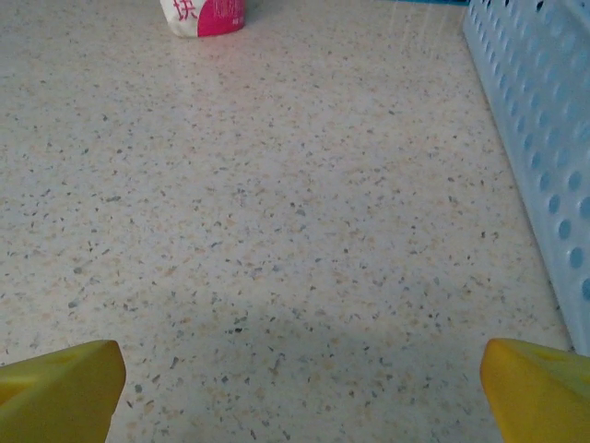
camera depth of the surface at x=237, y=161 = 21.2 cm
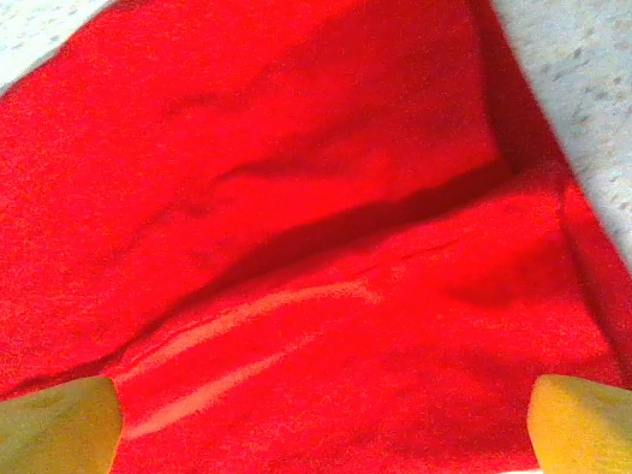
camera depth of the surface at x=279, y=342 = 18.3 cm
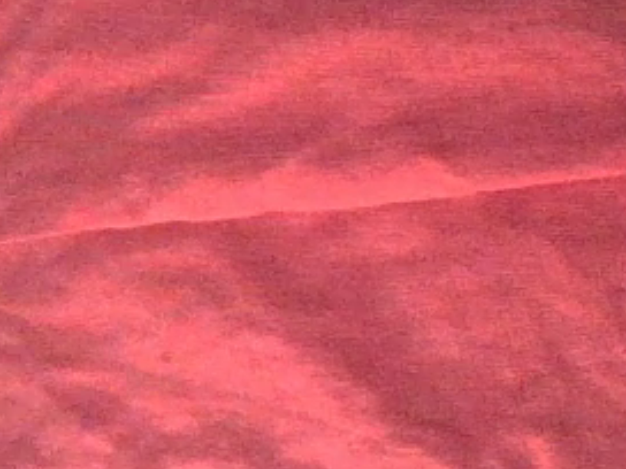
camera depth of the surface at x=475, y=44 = 16.4 cm
